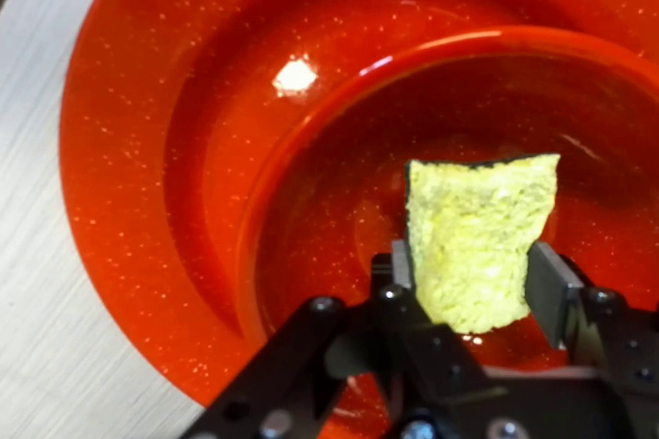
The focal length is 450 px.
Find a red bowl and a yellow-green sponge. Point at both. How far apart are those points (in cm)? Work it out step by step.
Red bowl: at (657, 184), depth ~ 16.4 cm
Yellow-green sponge: at (480, 239), depth ~ 15.6 cm
Offset across the image ~ 6.9 cm
Depth offset = 16.4 - 15.6 = 0.8 cm
Straight-line distance = sqrt(offset across the image**2 + depth offset**2) = sqrt(6.9**2 + 0.8**2) = 6.9 cm
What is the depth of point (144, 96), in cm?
15.9
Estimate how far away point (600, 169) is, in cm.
17.5
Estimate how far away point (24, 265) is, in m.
0.204
